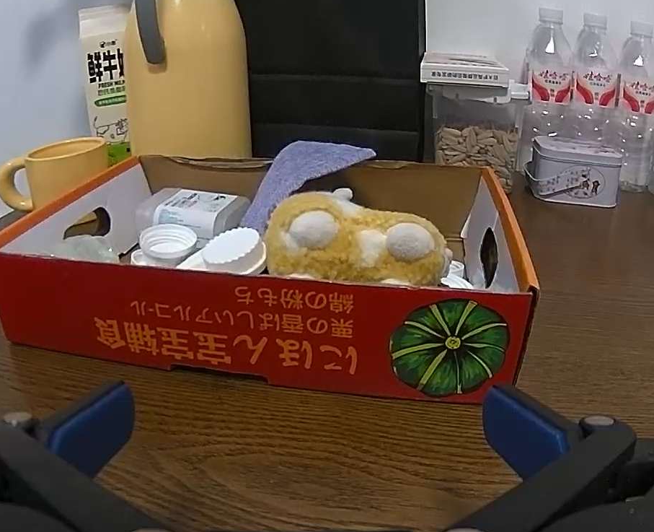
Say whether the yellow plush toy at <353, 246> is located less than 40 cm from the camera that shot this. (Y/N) Y
